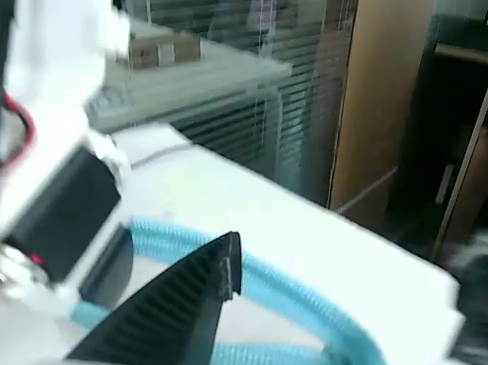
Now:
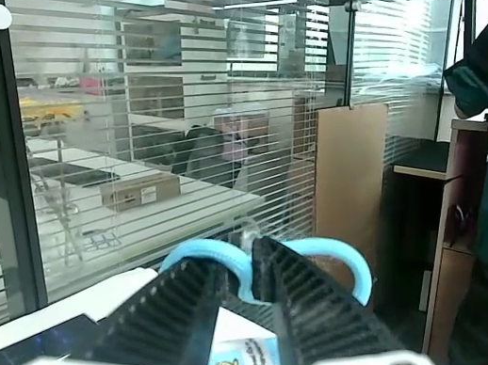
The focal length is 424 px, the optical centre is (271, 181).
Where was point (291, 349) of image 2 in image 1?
on the gripper
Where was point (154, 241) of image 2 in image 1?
[172, 104]
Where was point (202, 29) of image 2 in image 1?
out of view
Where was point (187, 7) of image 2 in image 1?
out of view
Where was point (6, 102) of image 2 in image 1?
out of view
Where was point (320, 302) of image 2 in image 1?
on the gripper
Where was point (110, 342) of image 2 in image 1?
on the gripper
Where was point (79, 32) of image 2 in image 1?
out of view
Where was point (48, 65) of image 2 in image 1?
out of view
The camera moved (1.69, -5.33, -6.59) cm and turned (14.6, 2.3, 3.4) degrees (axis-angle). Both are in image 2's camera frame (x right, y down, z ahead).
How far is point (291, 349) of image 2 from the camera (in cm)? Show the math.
Same point in image 1: it moves with the camera, so can't triangulate
Depth by eye ≈ 8.7 cm
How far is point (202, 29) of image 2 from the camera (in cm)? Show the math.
Same point in image 1: out of view, so can't triangulate
Depth by eye ≈ 92.5 cm
